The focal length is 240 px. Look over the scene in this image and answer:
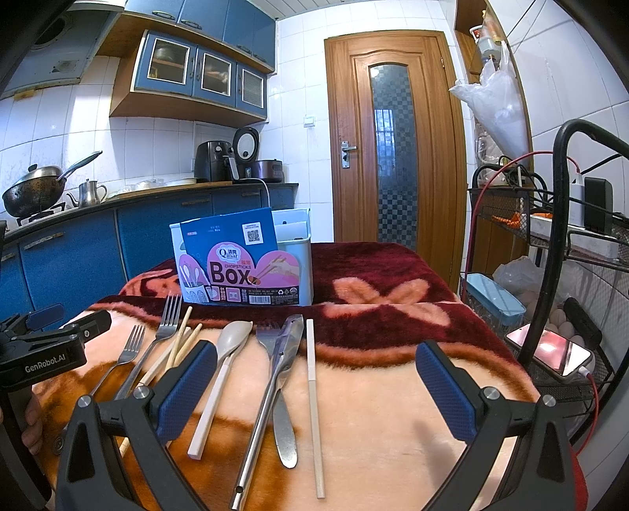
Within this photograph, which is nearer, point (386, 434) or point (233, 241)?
point (386, 434)

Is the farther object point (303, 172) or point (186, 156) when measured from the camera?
point (303, 172)

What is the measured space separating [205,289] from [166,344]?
97 mm

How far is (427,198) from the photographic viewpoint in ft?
4.298

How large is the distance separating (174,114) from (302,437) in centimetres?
163.3

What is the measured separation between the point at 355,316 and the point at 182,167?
5.013ft

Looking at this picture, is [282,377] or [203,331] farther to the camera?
[203,331]

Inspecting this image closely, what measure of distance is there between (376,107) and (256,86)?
0.871 m

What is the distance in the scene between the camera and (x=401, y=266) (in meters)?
0.394

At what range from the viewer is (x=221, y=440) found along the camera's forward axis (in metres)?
0.112

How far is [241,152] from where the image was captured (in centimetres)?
148.7

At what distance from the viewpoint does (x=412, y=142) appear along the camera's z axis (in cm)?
122.6

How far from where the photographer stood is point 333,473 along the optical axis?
9.3 centimetres

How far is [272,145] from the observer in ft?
5.220

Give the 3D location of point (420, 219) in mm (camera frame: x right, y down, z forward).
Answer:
(648, -334, 1368)

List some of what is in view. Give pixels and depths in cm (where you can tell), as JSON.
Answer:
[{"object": "phone", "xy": [550, 349]}, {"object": "beige spoon", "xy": [223, 367], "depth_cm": 17.5}, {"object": "pale chopstick", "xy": [314, 397], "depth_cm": 14.8}, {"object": "black wire cart", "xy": [556, 223]}, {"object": "wooden door", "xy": [393, 157], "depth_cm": 130.1}, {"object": "knife", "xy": [283, 412], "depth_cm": 13.7}]

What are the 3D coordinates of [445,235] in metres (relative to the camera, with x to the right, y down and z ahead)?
(0.808, -0.233, 1.329)

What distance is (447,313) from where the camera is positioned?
9.43 inches
